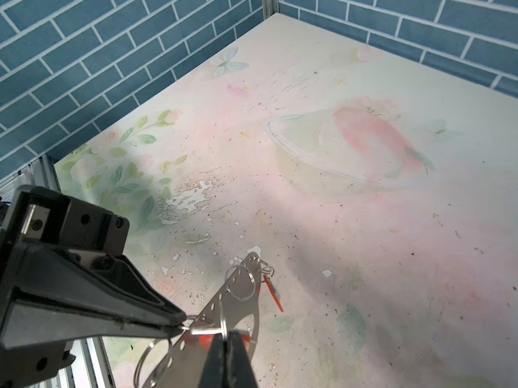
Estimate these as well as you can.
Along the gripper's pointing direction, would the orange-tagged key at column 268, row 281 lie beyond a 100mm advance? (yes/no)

Yes.

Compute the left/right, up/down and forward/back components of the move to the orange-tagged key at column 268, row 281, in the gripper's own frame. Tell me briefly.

Move the gripper 64mm right, 159mm down and 199mm forward.

